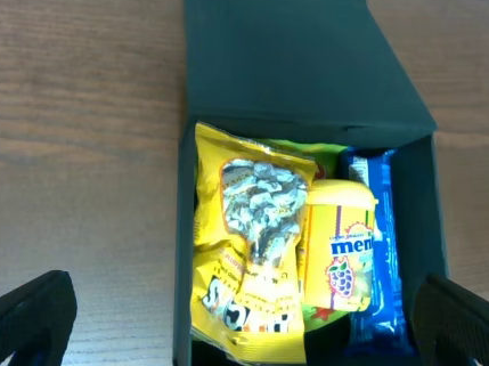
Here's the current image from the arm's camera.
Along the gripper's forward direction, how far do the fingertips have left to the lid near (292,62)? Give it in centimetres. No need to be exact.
Around 24 cm.
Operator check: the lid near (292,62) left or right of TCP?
Right.
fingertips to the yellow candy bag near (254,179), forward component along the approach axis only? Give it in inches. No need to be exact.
Around 6 in.
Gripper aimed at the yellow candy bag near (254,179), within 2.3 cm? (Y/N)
N.
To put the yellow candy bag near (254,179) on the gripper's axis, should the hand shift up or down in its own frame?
Down.
